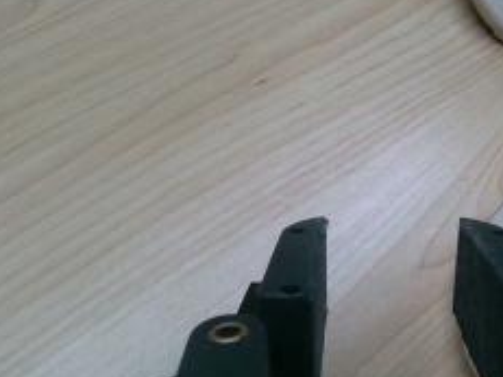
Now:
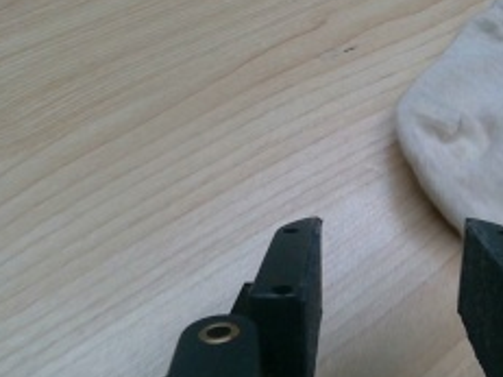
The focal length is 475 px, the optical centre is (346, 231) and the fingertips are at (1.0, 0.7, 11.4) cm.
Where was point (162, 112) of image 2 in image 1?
[73, 158]
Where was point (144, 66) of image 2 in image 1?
[55, 112]
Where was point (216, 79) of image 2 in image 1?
[128, 121]
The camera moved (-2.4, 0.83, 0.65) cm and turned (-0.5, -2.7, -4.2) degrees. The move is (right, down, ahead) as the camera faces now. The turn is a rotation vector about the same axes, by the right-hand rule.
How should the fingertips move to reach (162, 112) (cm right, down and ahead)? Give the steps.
Same point in image 1: (73, 158)
Lens distortion: small
Without the rotation = (73, 158) rotated by (0.5, 2.7, 4.2) degrees = (108, 137)
Parallax in x = 108 - 162 = -54 px
Pixels from centre = 108 - 346 = -238 px
Depth = (focal length * move right - pixels from centre * move ahead) / parallax = (475 * (-2.4) - (-238) * 0.65) / (-54) = (-1140 - (-154.7)) / (-54) = -985.3 / (-54) = 18.2 cm
Right of the camera = (x - centre x) * depth / focal length = (162 - 346) * 18.2 / 475 = -7.1 cm
Down from the camera = (y - centre y) * depth / focal length = (112 - 231) * 18.2 / 475 = -4.6 cm
Offset = (right, down, depth) - fingertips = (-7.1, -4.6, 18.2) - (1.0, 0.7, 11.4) = (-8.1, -5.3, 6.8) cm
Between the fingers? no
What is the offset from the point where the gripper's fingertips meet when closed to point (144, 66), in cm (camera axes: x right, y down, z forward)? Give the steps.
Same point in image 1: (55, 112)
Lens distortion: small
Without the rotation = (55, 112) rotated by (0.5, 2.7, 4.2) degrees = (94, 91)
Parallax in x = 94 - 144 = -50 px
Pixels from centre = 94 - 346 = -252 px
Depth = (focal length * move right - pixels from centre * move ahead) / parallax = (475 * (-2.4) - (-252) * 0.65) / (-50) = (-1140 - (-163.8)) / (-50) = -976.2 / (-50) = 19.5 cm
Right of the camera = (x - centre x) * depth / focal length = (144 - 346) * 19.5 / 475 = -8.3 cm
Down from the camera = (y - centre y) * depth / focal length = (66 - 231) * 19.5 / 475 = -6.8 cm
Offset = (right, down, depth) - fingertips = (-8.3, -6.8, 19.5) - (1.0, 0.7, 11.4) = (-9.3, -7.5, 8.1) cm
Between the fingers? no
